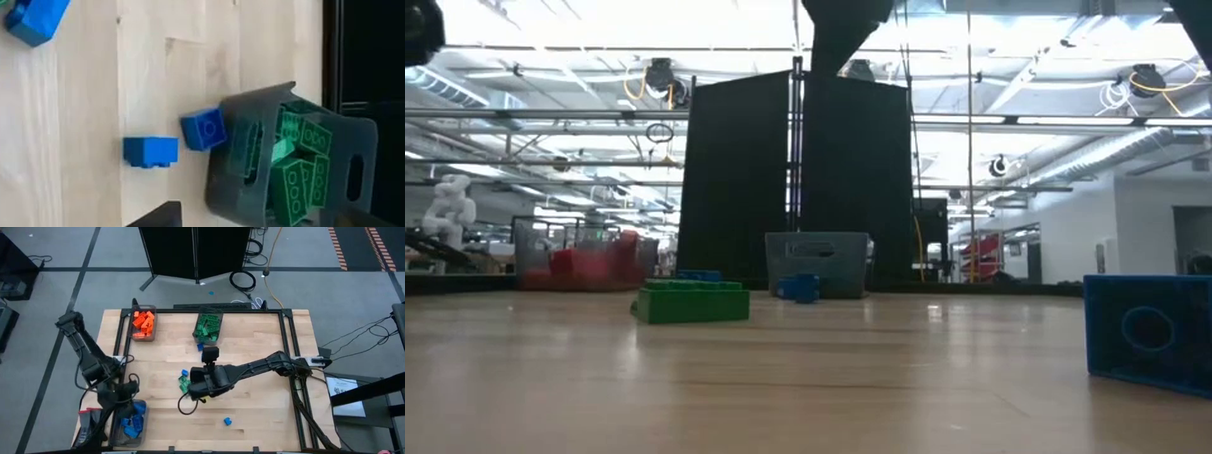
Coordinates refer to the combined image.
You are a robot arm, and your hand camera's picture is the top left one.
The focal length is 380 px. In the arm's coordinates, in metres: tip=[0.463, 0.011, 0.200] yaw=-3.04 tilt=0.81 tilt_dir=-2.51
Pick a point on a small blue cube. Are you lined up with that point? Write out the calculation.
Small blue cube: at (38, 10)
Spot straight below the gripper: (43, 178)
Offset right in the picture ≈ -0.014 m
Offset up in the picture ≈ 0.107 m
Picture right, in the arm's axes = (cos(yaw), sin(yaw)) = (cos(-3.04), sin(-3.04)) = (-0.995, -0.101)
Picture up, in the arm's axes = (-sin(yaw), cos(yaw)) = (0.101, -0.995)
Move = offset right · picture right + offset up · picture up = -0.014 · (-0.995, -0.101) + 0.107 · (0.101, -0.995) = (0.025, -0.105) m
Goal = tip + move = (0.463, 0.011) + (0.025, -0.105) = (0.488, -0.094) m
Length of the move = √(0.025² + (-0.105)²) = 0.108 m
Lined up (within 0.02 m)? 0.108 ≥ 0.02, so no
